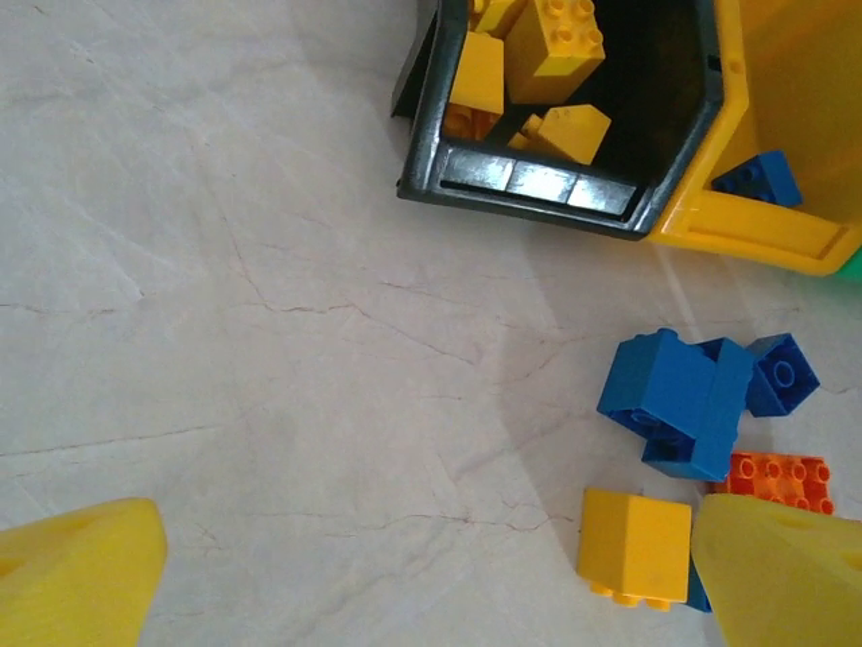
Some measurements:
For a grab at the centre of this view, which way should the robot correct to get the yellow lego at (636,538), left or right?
Right.
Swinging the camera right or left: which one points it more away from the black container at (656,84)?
Left.
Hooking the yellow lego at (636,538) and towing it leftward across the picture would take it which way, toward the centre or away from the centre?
Toward the centre.
